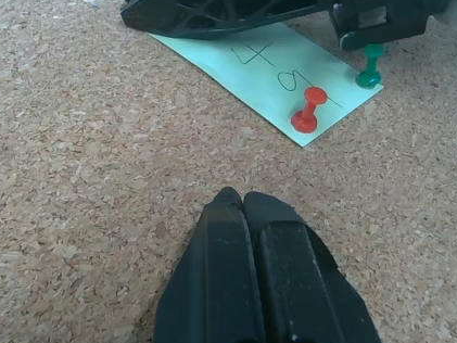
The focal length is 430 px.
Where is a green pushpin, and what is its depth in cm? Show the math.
Pixel: (368, 66)
Edges: (367, 88), (372, 45)
Apparent span = sqrt((372 - 367)^2 + (88 - 45)^2) = 43 px
True span: about 1.5 cm
Depth = focal length * true span / apparent span = 430 * 1.5 / 43 = 15.0 cm
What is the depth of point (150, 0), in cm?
14.2
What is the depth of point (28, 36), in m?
0.14
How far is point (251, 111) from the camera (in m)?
0.13
